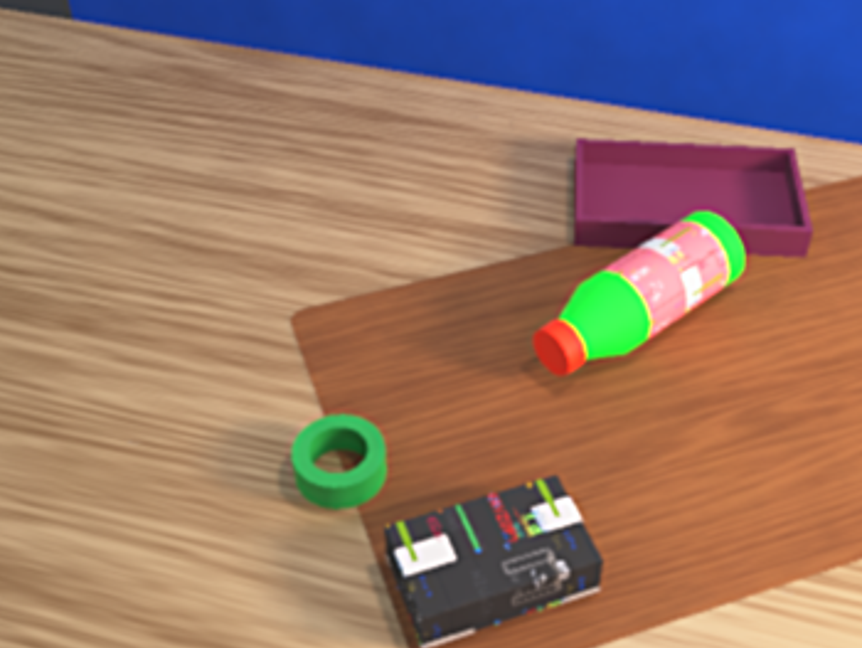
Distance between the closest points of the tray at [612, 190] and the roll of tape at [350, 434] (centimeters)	21.1 cm
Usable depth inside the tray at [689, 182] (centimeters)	1.8 cm
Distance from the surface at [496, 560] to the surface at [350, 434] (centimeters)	12.0 cm
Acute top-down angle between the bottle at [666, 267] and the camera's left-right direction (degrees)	40 degrees
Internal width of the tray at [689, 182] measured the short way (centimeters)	8.1 cm
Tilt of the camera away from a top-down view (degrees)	45 degrees
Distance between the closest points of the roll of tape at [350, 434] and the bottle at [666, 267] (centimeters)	10.9 cm
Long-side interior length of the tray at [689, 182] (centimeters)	14.4 cm
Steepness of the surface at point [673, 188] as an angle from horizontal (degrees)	0 degrees
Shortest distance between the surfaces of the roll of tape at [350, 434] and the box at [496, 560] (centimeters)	3.6 cm
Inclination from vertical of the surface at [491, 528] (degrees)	90 degrees
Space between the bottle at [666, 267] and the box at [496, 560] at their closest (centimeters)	7.9 cm
